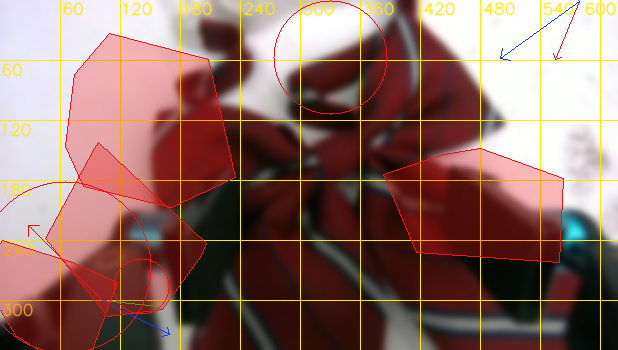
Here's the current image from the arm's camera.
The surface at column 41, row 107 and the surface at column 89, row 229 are 6 cm apart.
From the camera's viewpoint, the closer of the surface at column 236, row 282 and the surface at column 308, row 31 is the surface at column 236, row 282.
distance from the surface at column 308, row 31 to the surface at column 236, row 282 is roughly 11 cm
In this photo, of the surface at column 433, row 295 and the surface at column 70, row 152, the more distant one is the surface at column 70, row 152.
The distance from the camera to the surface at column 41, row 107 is 13 cm.
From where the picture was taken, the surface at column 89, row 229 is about 12 cm away.
